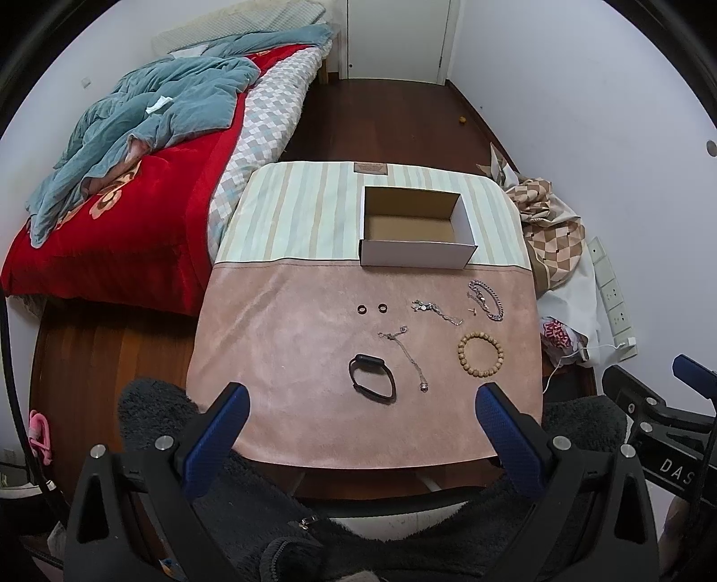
[INFO] the table located at (278, 358) depth value: 38.2 centimeters
[INFO] the open white cardboard box located at (416, 255) camera depth: 42.1 centimeters
[INFO] point (507, 156) distance from viewpoint: 122.8 centimeters
[INFO] nearer of point (519, 448) and point (426, 500): point (519, 448)
[INFO] sensor-to-point (333, 507) distance: 32.9 centimeters
[INFO] closer one (point (481, 201), point (276, 518)): point (276, 518)
[INFO] point (549, 106) depth from viewpoint: 75.9 centimeters
